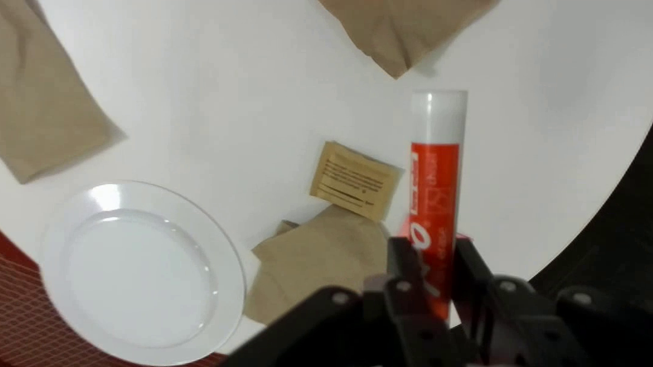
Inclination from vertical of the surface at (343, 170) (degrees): 86 degrees
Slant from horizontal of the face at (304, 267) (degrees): 7 degrees
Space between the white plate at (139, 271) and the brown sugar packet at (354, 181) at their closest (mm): 85 millimeters
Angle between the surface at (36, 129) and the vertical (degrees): 88 degrees
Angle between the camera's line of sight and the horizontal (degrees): 73 degrees
